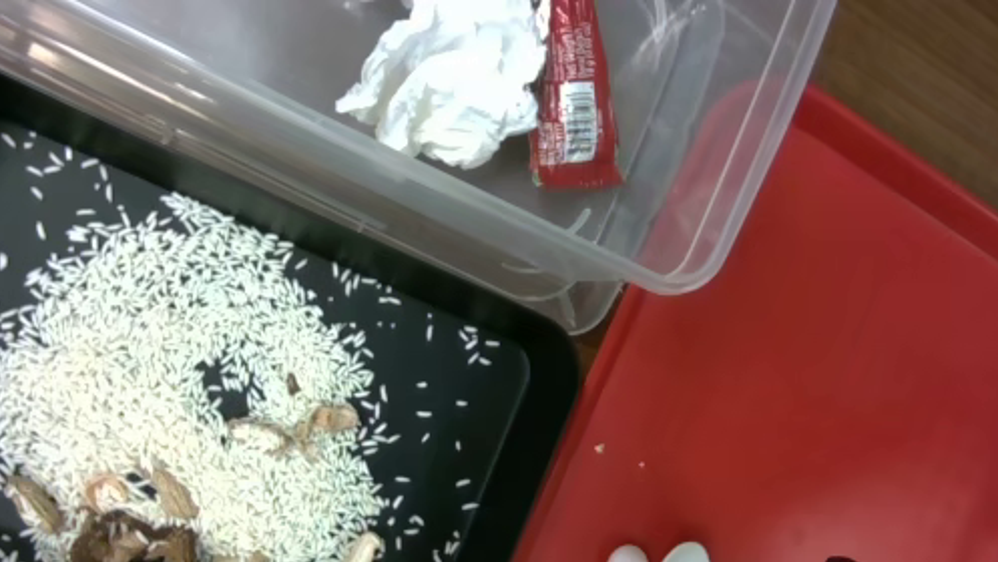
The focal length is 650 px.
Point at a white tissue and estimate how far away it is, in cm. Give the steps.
Position in the image: (442, 93)
Opposite edges: (364, 65), (529, 89)
Span in pixels = sqrt((529 - 364)^2 + (89 - 65)^2) = 167 px
True span: about 6.5 cm
Distance from the camera = focal length * true span / span in pixels = 650 * 6.5 / 167 = 25.3 cm
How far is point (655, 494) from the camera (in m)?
0.322
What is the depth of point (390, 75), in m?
0.259
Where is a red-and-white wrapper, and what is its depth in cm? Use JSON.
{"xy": [575, 133], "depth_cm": 27.9}
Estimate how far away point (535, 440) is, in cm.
29.2
